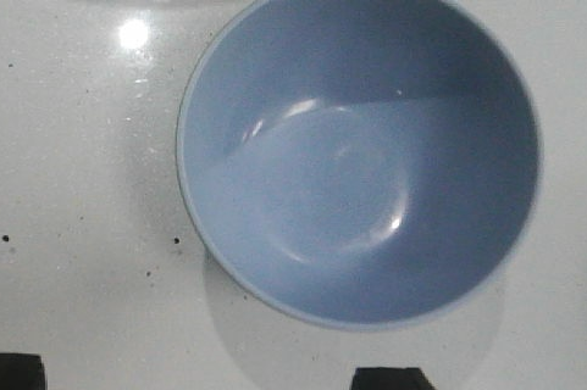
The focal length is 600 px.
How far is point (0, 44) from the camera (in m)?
0.287
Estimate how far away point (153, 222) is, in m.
0.274
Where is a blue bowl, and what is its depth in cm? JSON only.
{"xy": [356, 134], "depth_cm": 27.4}
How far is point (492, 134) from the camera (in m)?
0.236
